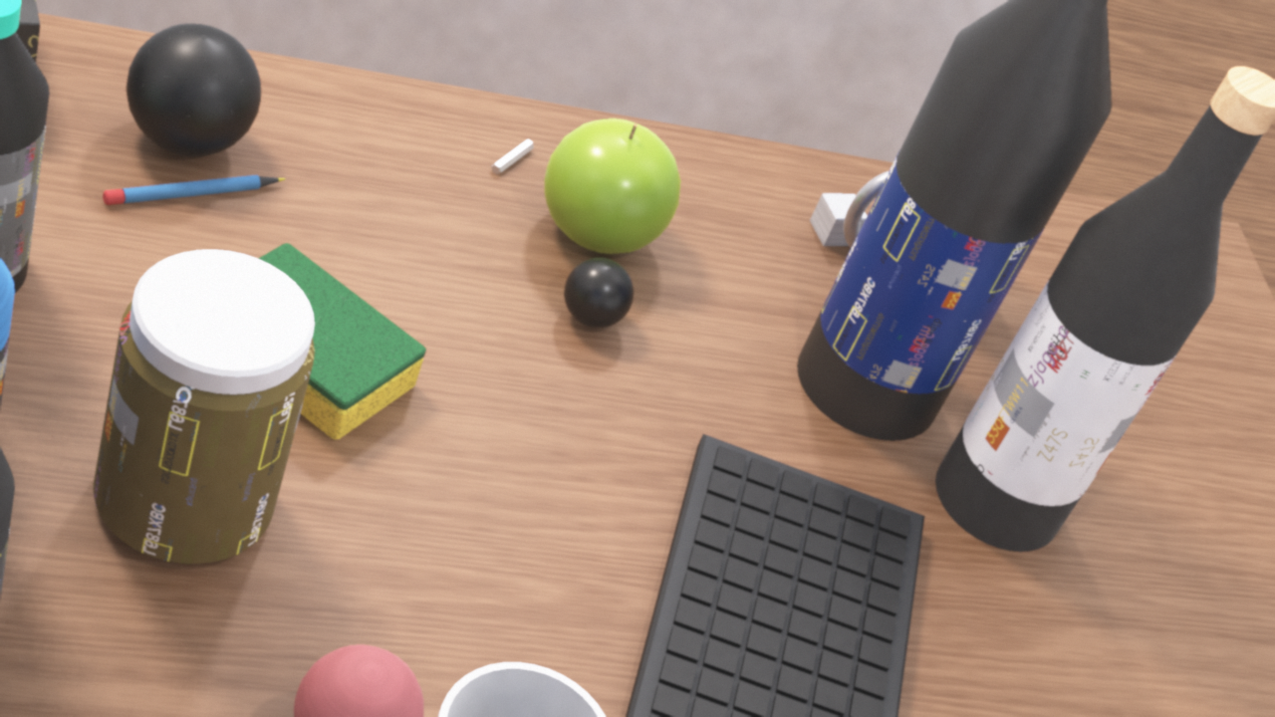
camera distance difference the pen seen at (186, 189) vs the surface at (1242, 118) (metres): 0.18
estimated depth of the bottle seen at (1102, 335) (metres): 1.02
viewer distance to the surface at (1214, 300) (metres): 1.36
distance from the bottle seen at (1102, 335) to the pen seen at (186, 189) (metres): 0.50
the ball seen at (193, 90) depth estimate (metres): 1.10
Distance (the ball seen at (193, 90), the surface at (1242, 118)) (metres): 0.55
